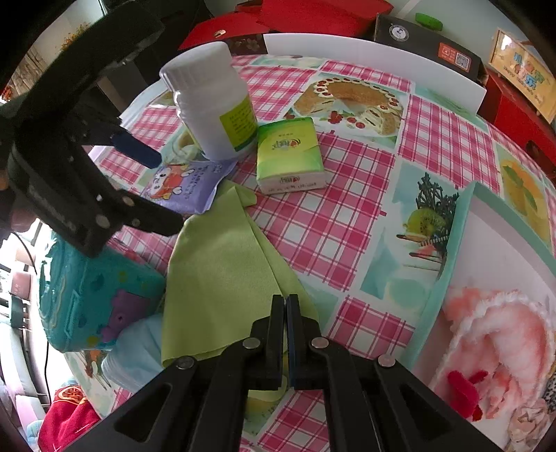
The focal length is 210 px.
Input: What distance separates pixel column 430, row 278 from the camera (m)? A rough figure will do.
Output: 0.12
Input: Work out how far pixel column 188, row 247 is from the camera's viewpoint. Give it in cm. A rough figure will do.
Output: 15
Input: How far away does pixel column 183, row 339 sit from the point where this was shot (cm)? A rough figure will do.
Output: 12
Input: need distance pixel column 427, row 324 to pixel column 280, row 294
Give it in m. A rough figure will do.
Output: 0.09
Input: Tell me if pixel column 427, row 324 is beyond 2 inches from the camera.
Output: yes
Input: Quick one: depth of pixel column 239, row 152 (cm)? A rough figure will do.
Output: 17
